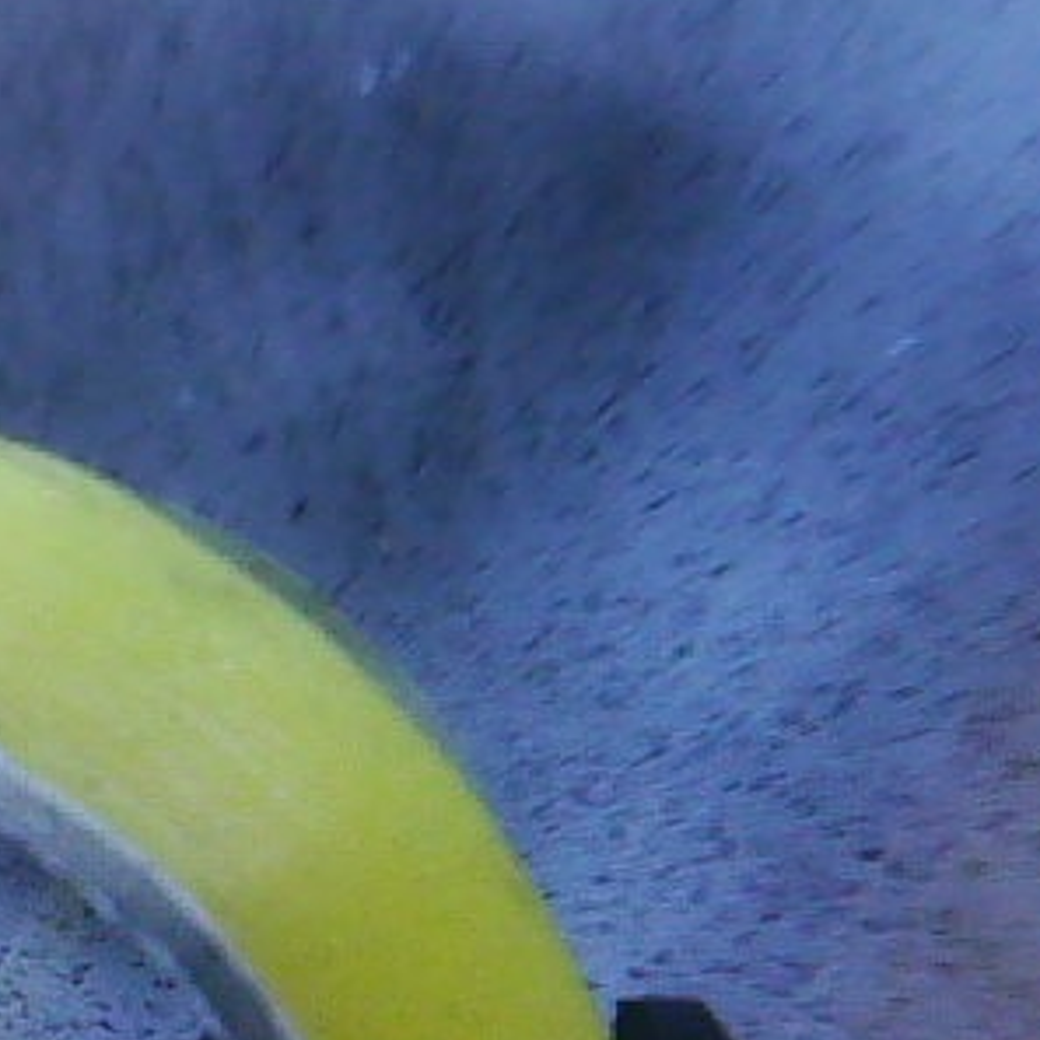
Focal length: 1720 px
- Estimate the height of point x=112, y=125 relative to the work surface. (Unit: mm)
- 0 mm
